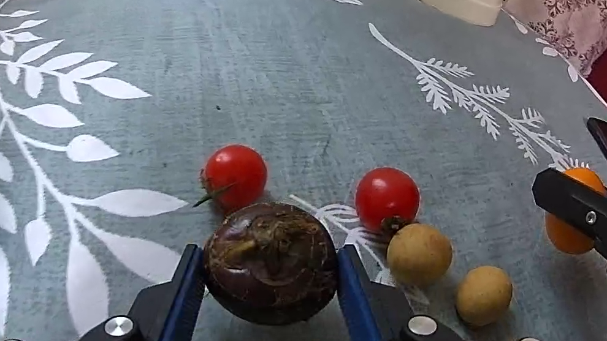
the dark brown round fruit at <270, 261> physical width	4.0cm
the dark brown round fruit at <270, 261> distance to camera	10.4cm
